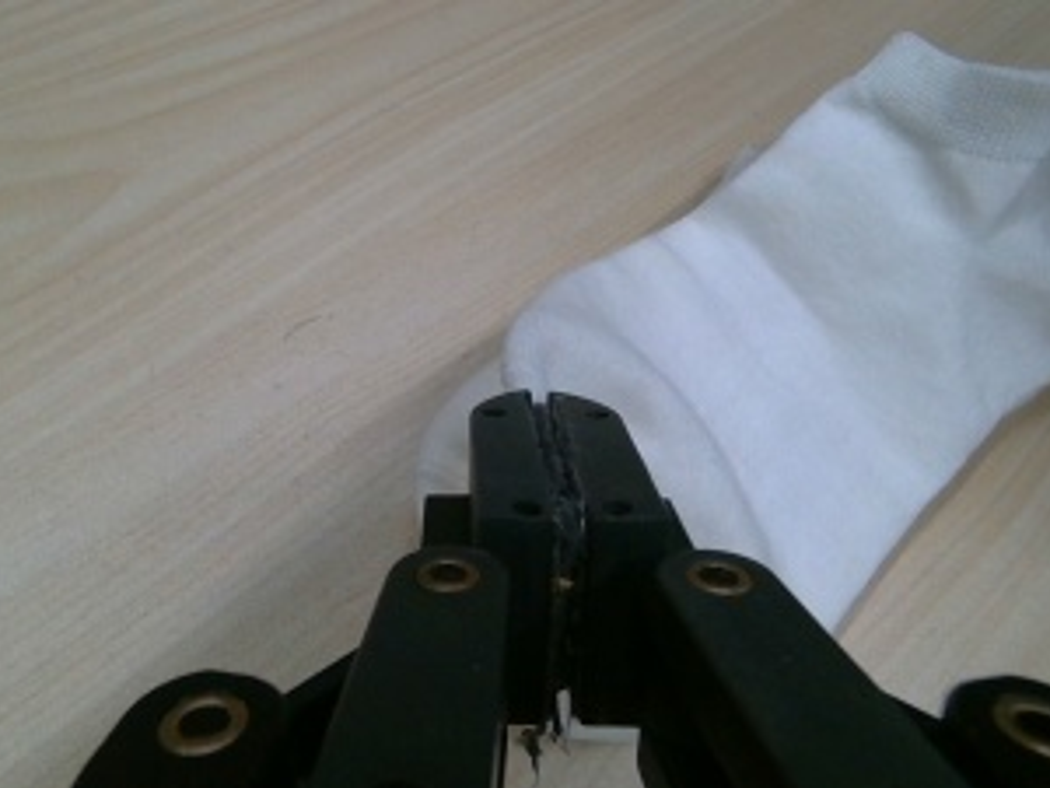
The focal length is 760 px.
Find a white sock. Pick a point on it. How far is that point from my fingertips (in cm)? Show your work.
Where the fingertips would meet: pixel (541, 471), depth ≈ 11.4 cm
White sock: pixel (813, 337), depth ≈ 17.3 cm
Ahead = object depth − fingertip depth = 17.3 − 11.4 = 5.9 cm
Right of the fingertips ≈ 6.7 cm
Down from the fingertips ≈ -2.6 cm
Total distance = √(ahead² + right² + down²) = √(5.9² + 6.7² + (-2.6)²) = 9.3 cm
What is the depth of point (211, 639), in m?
0.13
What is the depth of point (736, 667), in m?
0.06
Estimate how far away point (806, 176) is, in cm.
17.0
